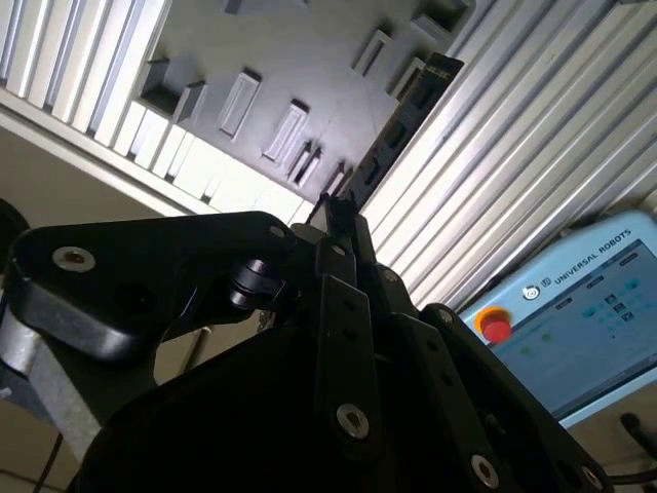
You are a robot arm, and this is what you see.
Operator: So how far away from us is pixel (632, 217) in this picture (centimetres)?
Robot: 37
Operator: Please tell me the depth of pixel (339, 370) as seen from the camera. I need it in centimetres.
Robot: 7
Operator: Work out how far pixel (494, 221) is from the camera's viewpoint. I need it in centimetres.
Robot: 41
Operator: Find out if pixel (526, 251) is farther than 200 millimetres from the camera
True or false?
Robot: true
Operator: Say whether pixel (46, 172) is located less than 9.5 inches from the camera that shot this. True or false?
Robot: false
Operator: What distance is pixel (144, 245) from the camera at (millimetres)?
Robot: 82
